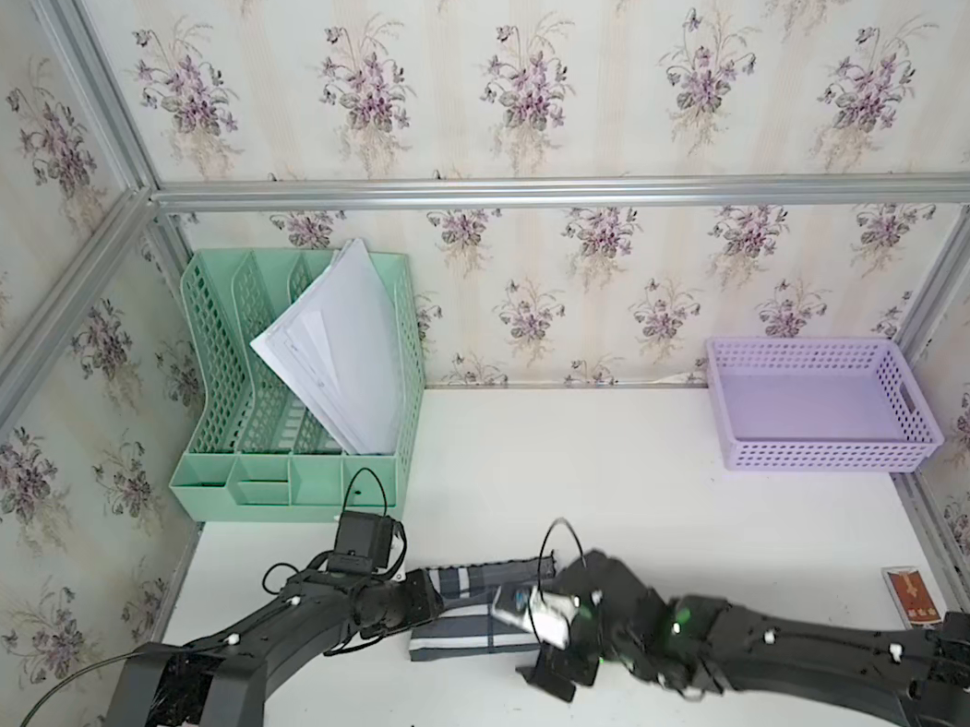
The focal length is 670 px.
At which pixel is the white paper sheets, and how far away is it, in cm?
(333, 342), 97.0 cm
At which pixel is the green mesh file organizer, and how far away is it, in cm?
(260, 448), 110.1 cm
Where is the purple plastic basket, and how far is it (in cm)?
(781, 403), 123.5 cm
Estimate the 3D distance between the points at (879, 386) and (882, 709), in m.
0.877
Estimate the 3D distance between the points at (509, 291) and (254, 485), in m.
0.513
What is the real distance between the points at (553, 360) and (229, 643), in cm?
83.4
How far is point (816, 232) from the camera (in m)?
1.060
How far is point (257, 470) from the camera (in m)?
1.048
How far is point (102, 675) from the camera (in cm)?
88.1
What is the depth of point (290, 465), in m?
1.019
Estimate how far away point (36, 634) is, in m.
0.773
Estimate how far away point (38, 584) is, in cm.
78.2
